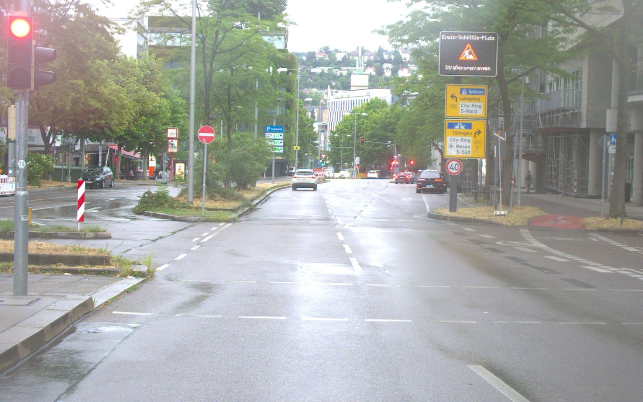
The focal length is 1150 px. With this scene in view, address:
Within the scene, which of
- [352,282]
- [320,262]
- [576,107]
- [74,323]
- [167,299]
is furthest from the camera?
[576,107]

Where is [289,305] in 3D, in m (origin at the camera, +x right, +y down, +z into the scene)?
(-0.36, 1.30, 13.89)

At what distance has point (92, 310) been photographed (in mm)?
12138

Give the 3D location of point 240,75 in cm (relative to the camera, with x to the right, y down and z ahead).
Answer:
(-385, -593, 5649)

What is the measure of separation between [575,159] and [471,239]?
44099mm

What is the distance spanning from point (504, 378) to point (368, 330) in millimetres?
2949

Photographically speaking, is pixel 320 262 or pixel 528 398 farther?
pixel 320 262

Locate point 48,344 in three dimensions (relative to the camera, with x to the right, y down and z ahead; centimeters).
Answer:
(-241, 131, 1022)

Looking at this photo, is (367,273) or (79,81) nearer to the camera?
(367,273)

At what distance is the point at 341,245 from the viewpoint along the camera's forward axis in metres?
26.0

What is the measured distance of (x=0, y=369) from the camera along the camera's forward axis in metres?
8.61

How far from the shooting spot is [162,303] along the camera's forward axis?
45.2 ft

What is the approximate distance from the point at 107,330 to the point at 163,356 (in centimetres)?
130

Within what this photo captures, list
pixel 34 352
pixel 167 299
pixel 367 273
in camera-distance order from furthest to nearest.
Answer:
pixel 367 273
pixel 167 299
pixel 34 352

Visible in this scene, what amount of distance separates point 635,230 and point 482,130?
31.2 ft

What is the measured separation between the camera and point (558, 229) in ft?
114

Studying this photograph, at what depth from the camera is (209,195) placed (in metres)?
48.3

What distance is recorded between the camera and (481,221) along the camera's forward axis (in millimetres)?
38291

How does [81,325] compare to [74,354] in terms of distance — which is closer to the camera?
[74,354]

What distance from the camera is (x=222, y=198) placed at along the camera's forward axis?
48187 millimetres

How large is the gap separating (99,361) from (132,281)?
6.55m

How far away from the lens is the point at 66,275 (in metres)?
16.5

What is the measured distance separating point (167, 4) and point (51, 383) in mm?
41393
